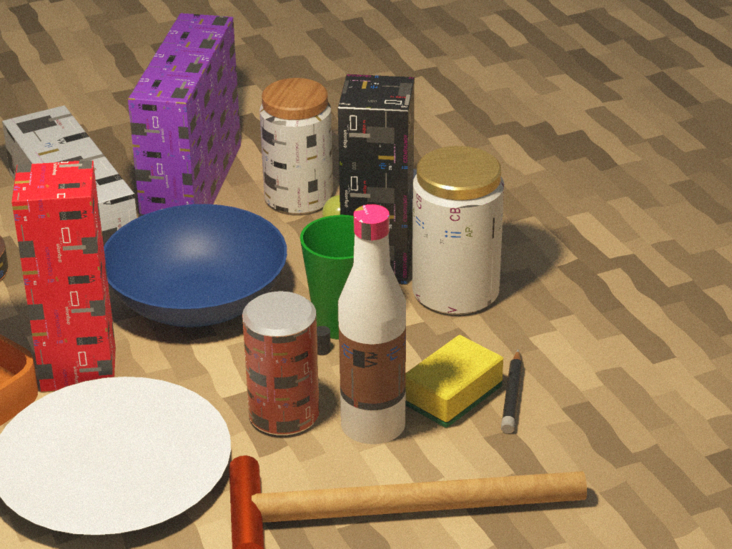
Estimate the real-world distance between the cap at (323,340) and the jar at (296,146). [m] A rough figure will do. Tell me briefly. ~0.3m
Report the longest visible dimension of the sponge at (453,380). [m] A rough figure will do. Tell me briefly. 0.1m, roughly.
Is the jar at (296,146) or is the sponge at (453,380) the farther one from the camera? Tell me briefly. The jar.
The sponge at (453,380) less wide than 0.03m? no
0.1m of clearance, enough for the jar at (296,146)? yes
